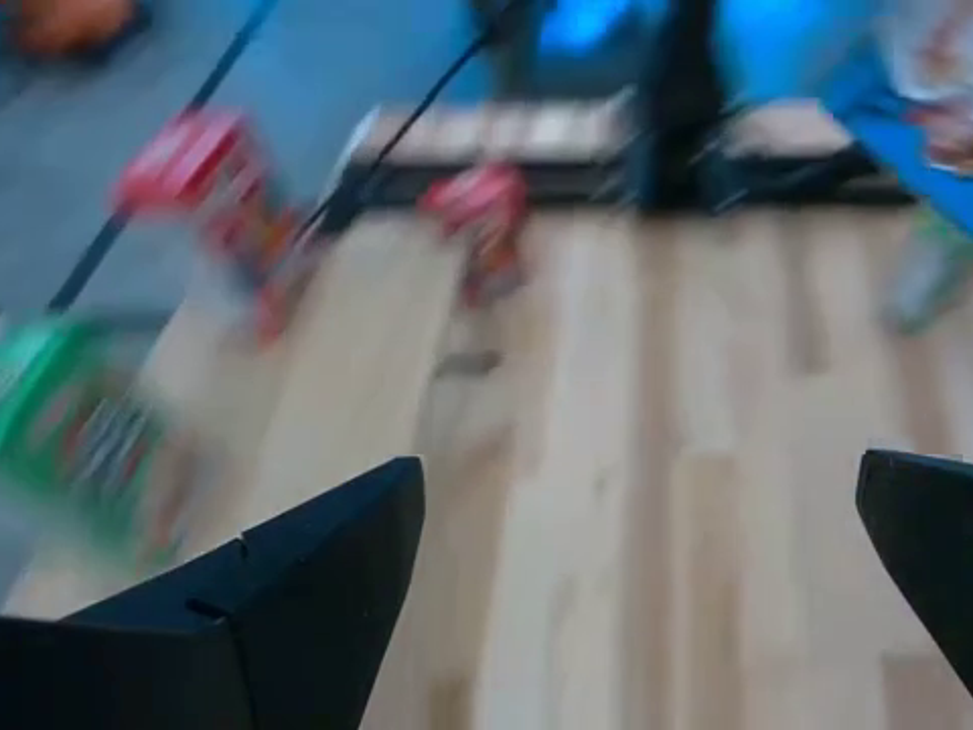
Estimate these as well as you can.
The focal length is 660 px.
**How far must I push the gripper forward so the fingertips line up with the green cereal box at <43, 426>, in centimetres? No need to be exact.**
Around 14 cm to go.

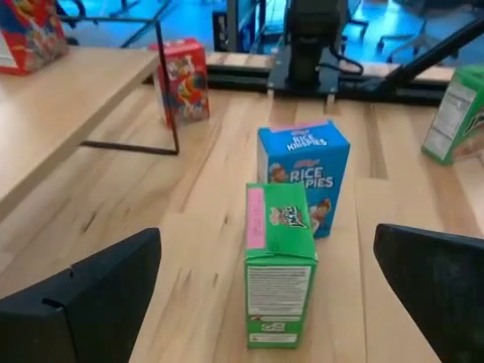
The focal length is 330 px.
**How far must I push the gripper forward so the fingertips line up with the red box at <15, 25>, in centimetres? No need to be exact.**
Around 24 cm to go.

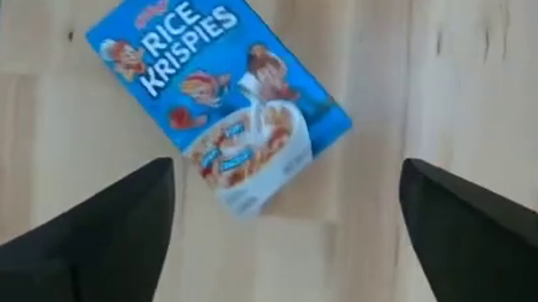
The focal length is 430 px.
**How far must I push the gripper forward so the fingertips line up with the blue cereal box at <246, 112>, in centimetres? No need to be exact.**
Around 10 cm to go.

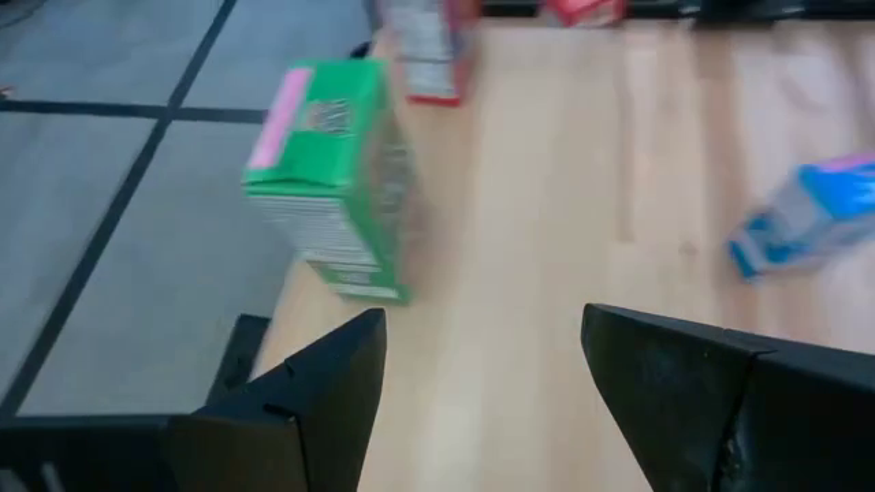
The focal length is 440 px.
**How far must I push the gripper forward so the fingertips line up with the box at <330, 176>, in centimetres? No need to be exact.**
Around 7 cm to go.

